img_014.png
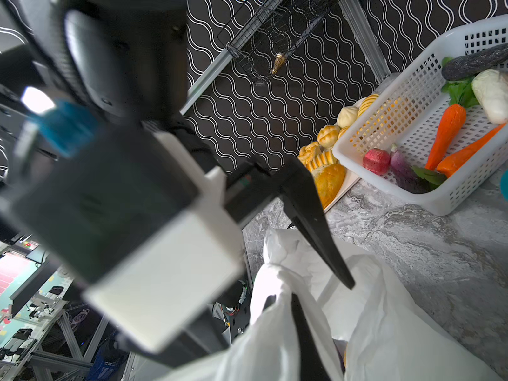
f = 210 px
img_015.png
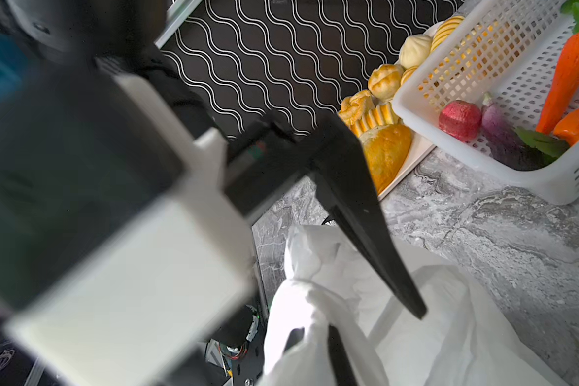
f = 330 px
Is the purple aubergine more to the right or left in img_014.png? Right
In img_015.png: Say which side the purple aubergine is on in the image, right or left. Right
